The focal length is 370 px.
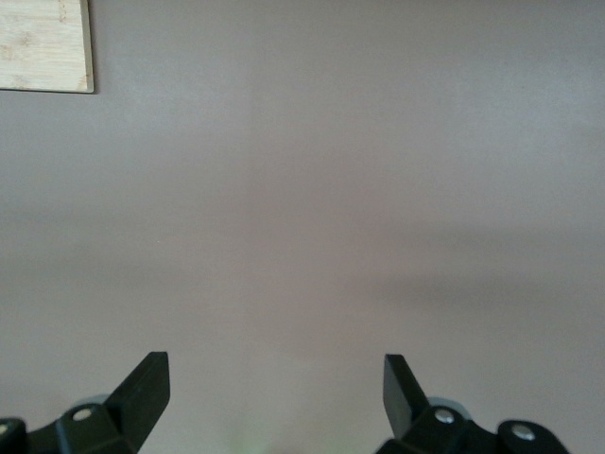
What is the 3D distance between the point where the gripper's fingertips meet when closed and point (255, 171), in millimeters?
417

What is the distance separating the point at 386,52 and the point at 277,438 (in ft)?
2.174

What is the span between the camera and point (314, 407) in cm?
63.9

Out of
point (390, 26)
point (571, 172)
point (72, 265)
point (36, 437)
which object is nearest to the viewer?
point (36, 437)

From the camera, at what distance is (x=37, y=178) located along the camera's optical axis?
1.845ft

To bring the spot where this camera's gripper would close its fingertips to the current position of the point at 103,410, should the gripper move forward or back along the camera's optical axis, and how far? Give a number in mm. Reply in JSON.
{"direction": "back", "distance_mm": 58}

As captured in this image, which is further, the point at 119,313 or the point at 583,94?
the point at 119,313

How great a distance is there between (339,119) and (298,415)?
19.92 inches

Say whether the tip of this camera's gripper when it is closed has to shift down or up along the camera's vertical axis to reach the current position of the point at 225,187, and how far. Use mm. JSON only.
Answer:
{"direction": "up", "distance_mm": 122}

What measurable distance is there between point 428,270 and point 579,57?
0.361 meters

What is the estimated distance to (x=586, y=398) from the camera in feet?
2.020

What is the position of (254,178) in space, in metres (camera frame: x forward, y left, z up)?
(0.552, 0.076, 0.076)

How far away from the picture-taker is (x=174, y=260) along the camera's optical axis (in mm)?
586

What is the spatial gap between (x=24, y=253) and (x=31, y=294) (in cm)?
7.3

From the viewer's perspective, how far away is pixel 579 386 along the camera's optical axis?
61.1cm

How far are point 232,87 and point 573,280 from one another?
601 millimetres

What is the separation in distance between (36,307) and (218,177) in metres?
0.391

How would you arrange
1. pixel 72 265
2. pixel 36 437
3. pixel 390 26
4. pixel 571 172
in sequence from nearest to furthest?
pixel 36 437 → pixel 390 26 → pixel 571 172 → pixel 72 265

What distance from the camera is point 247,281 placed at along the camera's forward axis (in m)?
0.590

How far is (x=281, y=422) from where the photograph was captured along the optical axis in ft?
2.128

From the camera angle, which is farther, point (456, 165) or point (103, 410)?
point (456, 165)

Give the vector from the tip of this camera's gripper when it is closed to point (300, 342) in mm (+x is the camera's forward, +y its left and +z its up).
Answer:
(447, -3, -131)

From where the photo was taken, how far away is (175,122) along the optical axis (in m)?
0.537

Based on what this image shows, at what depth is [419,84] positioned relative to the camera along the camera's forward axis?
1.687ft

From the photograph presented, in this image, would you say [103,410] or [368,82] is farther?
[368,82]

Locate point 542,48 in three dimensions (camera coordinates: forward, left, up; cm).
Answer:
(49.8, -32.6, 24.7)

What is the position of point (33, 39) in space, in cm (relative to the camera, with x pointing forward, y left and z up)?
(50.5, 37.8, 26.3)
